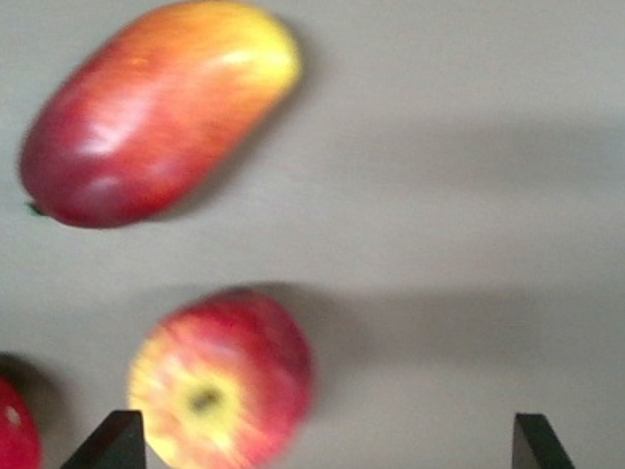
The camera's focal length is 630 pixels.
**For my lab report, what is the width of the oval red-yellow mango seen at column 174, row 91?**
Around 2.4 in.

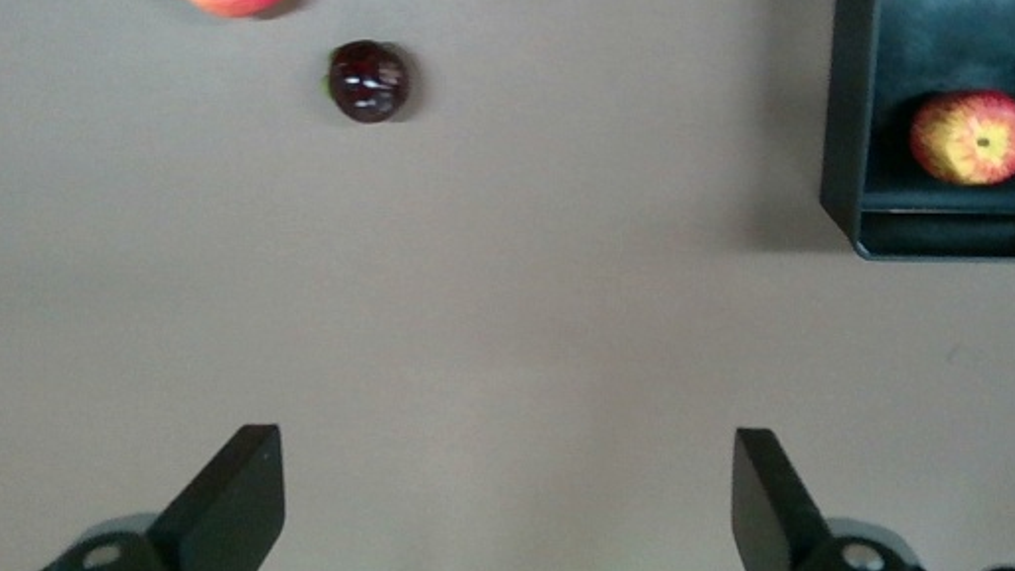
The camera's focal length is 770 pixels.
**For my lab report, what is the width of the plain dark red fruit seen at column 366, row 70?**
Around 2.3 in.

